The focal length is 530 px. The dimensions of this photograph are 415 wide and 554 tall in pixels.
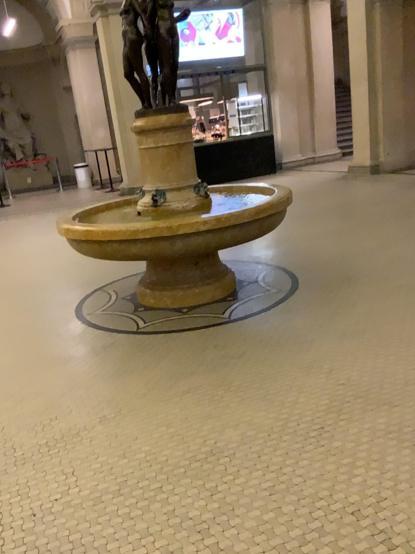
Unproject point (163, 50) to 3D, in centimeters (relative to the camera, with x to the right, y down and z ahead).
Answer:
(-35, -179, 423)

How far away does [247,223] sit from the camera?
3838mm

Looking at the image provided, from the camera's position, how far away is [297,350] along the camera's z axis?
3.25 metres

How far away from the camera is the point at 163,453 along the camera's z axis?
239 centimetres

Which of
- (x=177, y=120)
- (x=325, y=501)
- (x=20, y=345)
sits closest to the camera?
(x=325, y=501)

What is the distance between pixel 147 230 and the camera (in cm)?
373

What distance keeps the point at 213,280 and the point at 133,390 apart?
163 cm

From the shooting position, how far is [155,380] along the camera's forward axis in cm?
310

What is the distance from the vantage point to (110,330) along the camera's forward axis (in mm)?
3953

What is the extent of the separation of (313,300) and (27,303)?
8.48 feet

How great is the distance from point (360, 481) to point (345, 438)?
0.29 meters

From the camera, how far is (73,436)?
2.62 meters

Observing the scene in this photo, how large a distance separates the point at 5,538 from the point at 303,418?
137 cm

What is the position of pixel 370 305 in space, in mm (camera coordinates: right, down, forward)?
(1165, 207, 3817)

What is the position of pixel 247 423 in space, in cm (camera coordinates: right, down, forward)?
(19, 70, 255)

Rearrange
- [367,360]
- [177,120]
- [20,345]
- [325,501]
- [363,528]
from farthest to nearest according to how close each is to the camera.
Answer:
[177,120] > [20,345] > [367,360] > [325,501] > [363,528]

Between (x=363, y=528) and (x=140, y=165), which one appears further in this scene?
(x=140, y=165)

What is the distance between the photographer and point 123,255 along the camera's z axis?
3.78 metres

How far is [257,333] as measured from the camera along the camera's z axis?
3597mm

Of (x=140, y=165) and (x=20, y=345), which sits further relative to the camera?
(x=140, y=165)

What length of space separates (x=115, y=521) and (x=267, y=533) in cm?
58

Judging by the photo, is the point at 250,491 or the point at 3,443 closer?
the point at 250,491

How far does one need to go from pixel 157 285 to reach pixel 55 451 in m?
2.06
